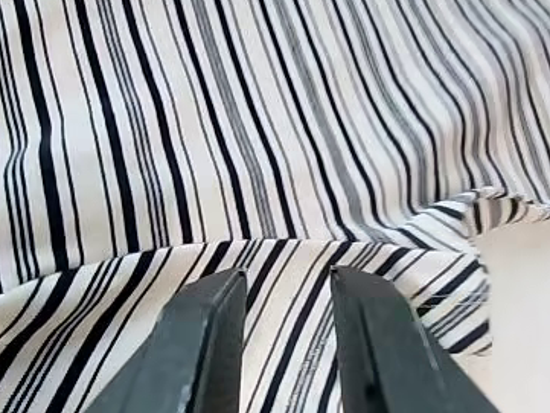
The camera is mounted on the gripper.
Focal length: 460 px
(1) What's the depth to the point at x=459, y=337? Roughly is fine.
Solution: roughly 16 cm
(2) How far apart are the point at x=284, y=127 and the point at x=480, y=107 in real space, point to point? Roughly is fine.
Solution: roughly 9 cm
(3) Determine whether the point at x=480, y=107 or the point at x=284, y=127 is closer to the camera.
Solution: the point at x=284, y=127
